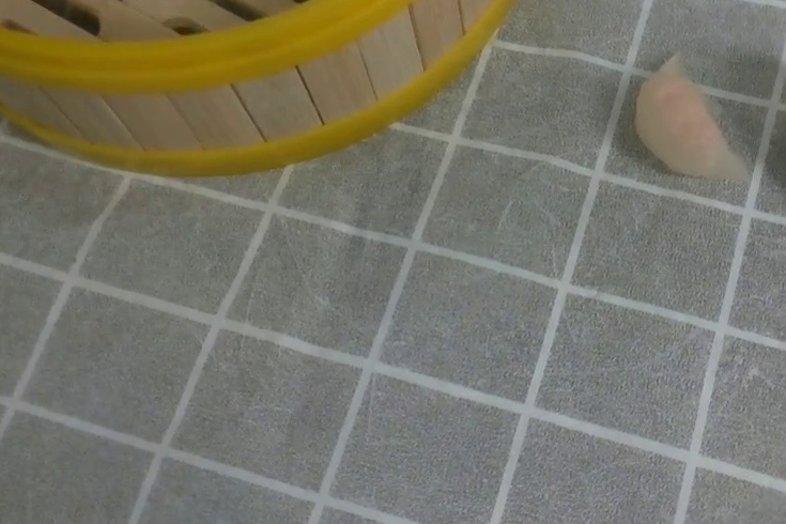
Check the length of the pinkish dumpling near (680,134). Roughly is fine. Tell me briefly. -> I'd guess 4 cm.
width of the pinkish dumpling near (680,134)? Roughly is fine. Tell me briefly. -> Looks like 2 cm.
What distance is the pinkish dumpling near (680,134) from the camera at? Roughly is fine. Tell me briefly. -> 30 cm or so.
